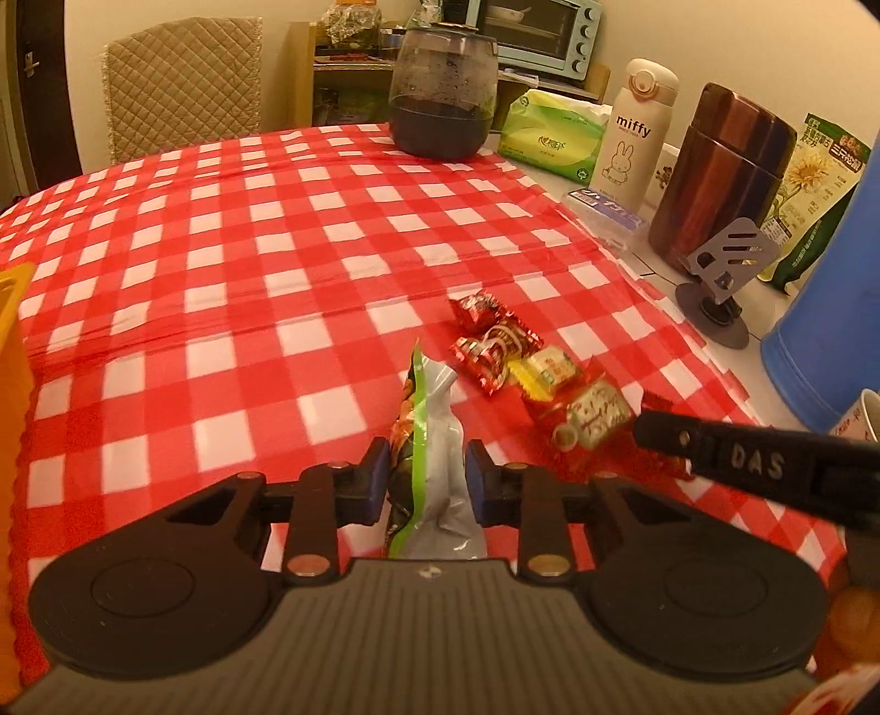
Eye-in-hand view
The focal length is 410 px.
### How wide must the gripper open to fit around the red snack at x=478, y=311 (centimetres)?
approx. 2.8 cm

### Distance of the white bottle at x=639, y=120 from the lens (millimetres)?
approx. 343 mm

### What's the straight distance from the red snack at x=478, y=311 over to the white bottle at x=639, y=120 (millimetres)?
approx. 312 mm

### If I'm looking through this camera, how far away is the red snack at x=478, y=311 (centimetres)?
approx. 23.7 cm

